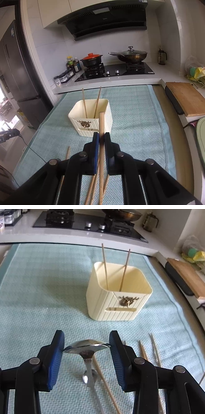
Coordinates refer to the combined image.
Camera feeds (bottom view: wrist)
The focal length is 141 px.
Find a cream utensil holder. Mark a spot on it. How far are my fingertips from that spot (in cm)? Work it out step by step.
Where the fingertips would meet: at (85, 335), depth ~ 13.1 cm
Cream utensil holder: at (117, 293), depth ~ 33.9 cm
Forward = object depth - fingertip depth = 33.9 - 13.1 = 20.8 cm
Right of the fingertips ~ 7.9 cm
Down from the fingertips ~ -4.7 cm
Total distance = sqrt(forward**2 + right**2 + down**2) = sqrt(20.8**2 + 7.9**2 + (-4.7)**2) = 22.7 cm
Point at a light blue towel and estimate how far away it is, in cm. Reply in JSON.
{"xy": [32, 307], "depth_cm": 40.9}
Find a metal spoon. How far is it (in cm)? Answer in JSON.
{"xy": [86, 346], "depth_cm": 10.8}
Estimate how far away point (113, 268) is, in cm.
43.6
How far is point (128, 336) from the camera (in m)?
0.405
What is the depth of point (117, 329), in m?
0.415
